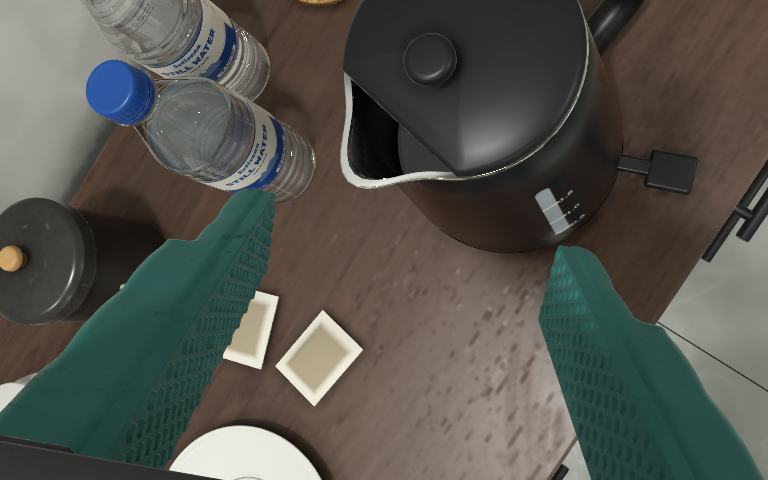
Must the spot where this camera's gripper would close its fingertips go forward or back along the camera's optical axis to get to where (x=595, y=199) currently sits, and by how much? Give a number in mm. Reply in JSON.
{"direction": "forward", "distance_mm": 270}

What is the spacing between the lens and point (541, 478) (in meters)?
0.512

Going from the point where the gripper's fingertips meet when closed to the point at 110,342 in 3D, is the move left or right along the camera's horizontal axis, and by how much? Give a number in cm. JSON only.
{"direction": "left", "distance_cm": 5.1}

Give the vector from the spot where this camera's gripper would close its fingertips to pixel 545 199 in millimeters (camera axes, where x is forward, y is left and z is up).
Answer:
(199, -82, 27)

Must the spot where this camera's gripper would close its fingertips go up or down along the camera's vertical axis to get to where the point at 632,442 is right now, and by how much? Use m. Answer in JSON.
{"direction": "down", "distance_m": 0.030}

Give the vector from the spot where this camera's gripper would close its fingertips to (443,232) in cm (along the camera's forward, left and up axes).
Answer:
(34.1, -3.7, 1.1)

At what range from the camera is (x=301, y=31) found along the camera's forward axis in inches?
23.64

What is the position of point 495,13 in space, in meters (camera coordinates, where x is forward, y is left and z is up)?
(0.340, -0.052, 0.105)

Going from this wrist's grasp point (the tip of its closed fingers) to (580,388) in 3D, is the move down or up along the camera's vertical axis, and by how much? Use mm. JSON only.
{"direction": "down", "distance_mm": 28}

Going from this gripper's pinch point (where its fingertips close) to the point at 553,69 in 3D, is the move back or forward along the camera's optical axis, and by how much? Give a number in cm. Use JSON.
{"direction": "forward", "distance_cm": 12.4}

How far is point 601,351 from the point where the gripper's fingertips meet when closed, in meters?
0.069

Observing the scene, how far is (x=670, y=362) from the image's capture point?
0.145 metres

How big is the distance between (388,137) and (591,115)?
14.9 cm

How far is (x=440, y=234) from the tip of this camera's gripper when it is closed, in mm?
344

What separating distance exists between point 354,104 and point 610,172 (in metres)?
0.192

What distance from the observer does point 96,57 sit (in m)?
0.600

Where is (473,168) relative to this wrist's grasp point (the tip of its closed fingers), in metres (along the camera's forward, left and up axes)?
(0.133, -0.034, 0.038)

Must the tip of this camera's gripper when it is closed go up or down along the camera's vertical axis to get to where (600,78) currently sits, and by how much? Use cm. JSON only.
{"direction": "up", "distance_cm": 8.8}

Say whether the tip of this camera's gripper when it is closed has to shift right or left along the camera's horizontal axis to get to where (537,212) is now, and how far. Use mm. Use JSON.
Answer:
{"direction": "right", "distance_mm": 81}

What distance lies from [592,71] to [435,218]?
0.148 meters
